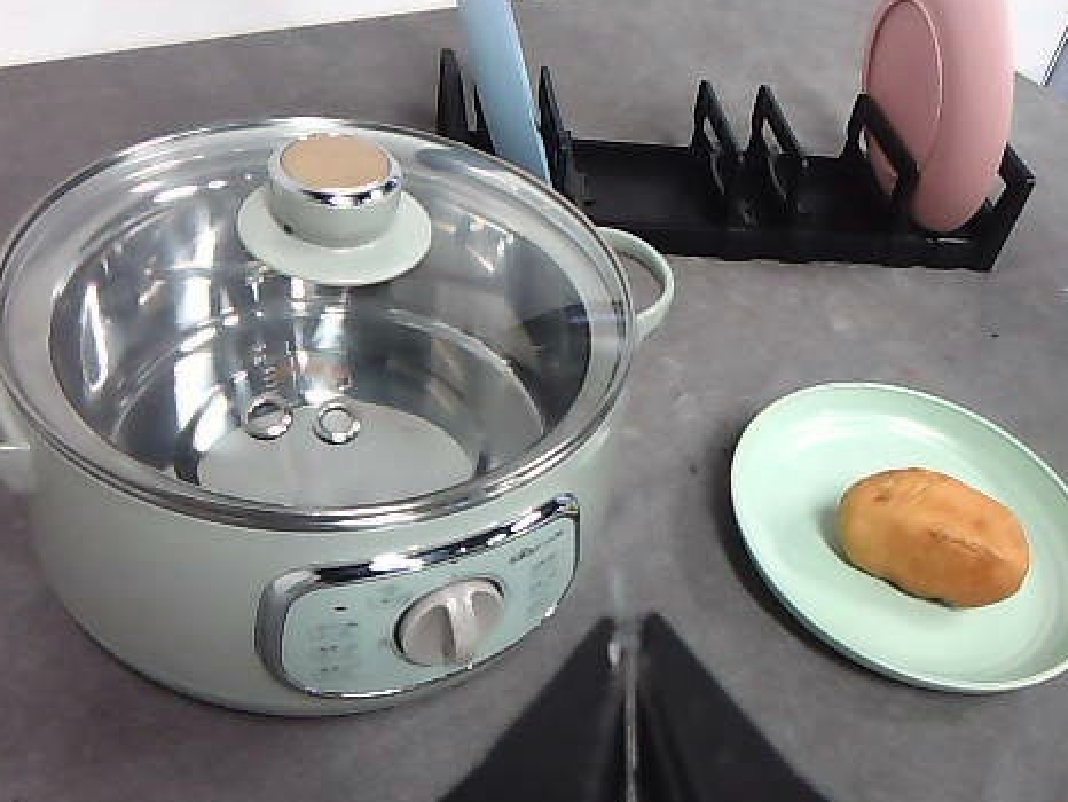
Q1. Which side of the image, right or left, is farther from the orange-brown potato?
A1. Left.

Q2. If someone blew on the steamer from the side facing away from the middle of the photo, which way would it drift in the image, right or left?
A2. Right.

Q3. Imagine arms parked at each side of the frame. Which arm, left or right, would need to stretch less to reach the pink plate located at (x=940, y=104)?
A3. Right.

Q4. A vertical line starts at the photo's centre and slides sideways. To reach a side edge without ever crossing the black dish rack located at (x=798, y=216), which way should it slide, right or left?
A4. Left.

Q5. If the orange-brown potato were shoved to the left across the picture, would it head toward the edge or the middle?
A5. The middle.

